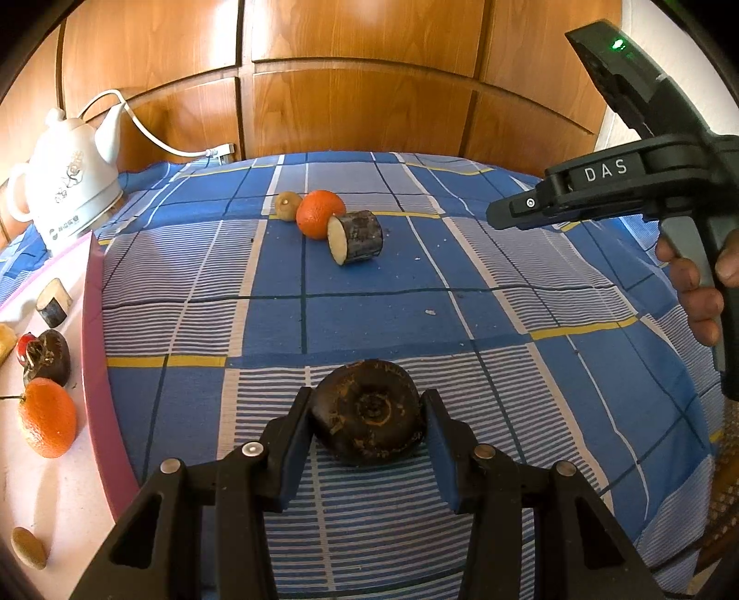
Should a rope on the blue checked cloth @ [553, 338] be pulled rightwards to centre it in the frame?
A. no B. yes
A
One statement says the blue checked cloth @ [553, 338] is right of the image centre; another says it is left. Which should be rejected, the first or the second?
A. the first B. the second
B
